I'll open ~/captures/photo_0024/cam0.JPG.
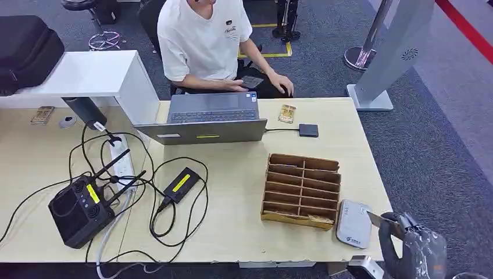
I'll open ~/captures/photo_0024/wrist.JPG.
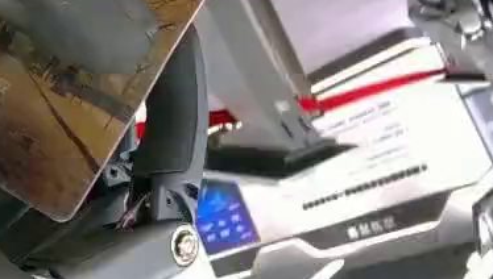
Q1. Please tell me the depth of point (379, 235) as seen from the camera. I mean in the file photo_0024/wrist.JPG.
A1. 8.08 metres

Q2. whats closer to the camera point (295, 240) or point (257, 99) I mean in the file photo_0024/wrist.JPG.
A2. point (257, 99)

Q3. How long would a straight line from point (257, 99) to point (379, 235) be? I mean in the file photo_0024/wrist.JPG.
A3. 6.95 metres

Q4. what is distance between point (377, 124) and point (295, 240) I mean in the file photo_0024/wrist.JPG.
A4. 2.04 metres

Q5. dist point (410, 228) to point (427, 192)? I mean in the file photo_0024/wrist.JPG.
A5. 0.52 metres

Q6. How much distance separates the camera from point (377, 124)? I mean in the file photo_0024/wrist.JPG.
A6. 7.94 metres

